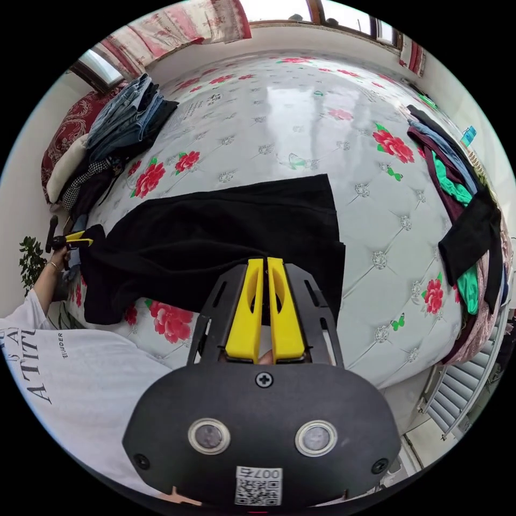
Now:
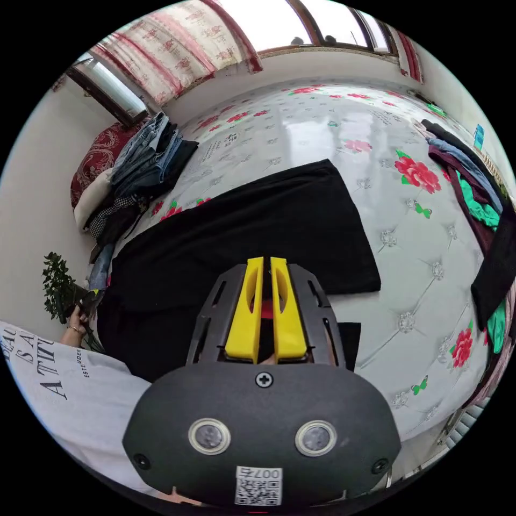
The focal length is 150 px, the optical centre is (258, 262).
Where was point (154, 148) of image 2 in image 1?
[136, 106]
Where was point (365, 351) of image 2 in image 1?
[347, 282]
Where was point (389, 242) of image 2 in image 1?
[363, 193]
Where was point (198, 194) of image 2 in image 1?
[180, 149]
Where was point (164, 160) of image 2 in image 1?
[144, 119]
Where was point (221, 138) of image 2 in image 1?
[203, 98]
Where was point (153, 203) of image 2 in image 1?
[130, 164]
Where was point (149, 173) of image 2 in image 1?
[128, 133]
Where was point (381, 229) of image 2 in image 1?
[356, 182]
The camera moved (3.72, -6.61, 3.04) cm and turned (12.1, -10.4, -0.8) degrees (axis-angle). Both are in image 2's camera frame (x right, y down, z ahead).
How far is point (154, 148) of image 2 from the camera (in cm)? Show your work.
Match in image 1: (136, 106)
Lens distortion: too large to triangulate
Estimated depth ≈ 49.4 cm
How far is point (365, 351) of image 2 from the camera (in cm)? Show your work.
Match in image 1: (347, 282)
Lens distortion: too large to triangulate
Estimated depth ≈ 21.0 cm
